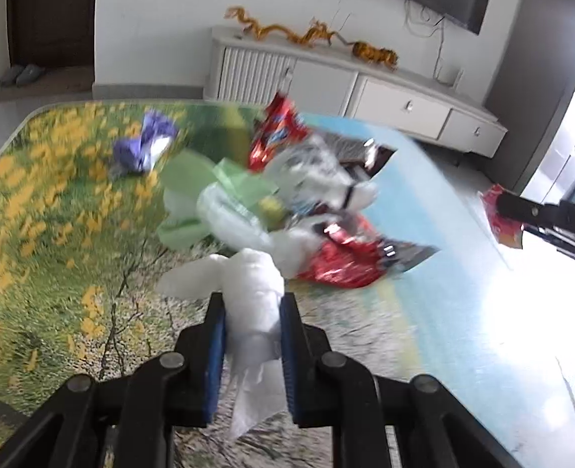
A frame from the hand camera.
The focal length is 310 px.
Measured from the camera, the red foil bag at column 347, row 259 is 0.221m away.
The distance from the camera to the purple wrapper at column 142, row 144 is 0.247m.
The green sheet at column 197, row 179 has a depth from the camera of 0.179m.
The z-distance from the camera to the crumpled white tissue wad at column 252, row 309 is 0.112m.
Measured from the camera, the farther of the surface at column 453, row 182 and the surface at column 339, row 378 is the surface at column 453, row 182.
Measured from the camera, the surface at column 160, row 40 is 1.157m away.
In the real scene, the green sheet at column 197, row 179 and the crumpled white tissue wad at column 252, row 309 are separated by 0.100m, point to point.
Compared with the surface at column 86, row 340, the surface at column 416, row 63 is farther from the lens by 1.343m.
